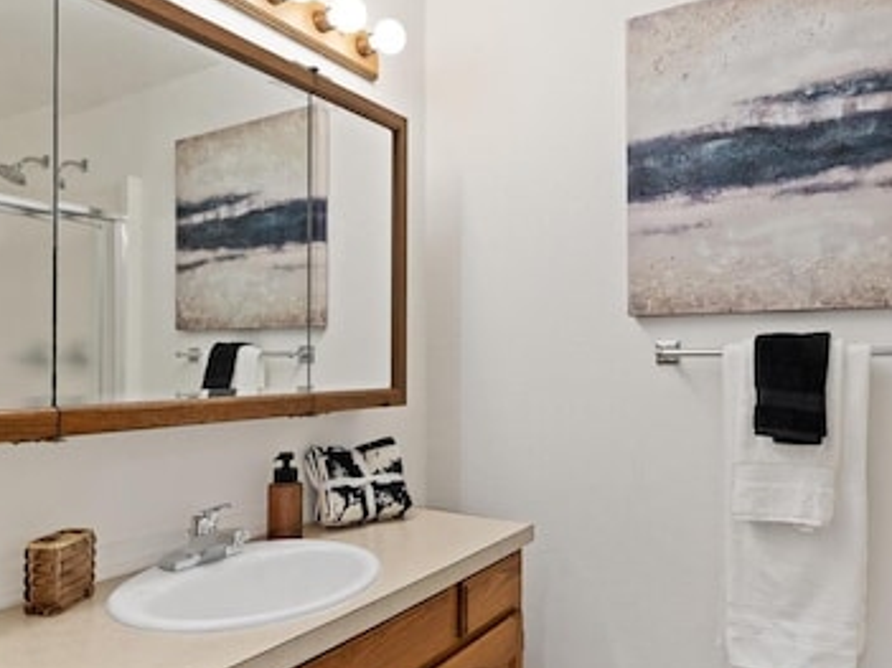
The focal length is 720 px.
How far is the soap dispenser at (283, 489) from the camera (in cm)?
159.6
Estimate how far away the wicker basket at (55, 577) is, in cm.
113.7
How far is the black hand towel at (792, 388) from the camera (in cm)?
154.0
